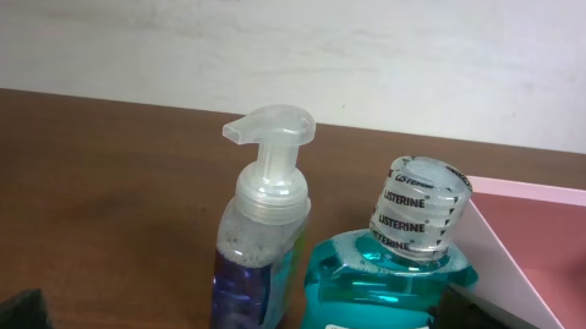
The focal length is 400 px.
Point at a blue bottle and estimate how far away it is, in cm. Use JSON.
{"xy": [267, 209], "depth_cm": 21.4}
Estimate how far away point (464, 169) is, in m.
0.543
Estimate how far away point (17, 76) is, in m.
0.607
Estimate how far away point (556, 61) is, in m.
0.569
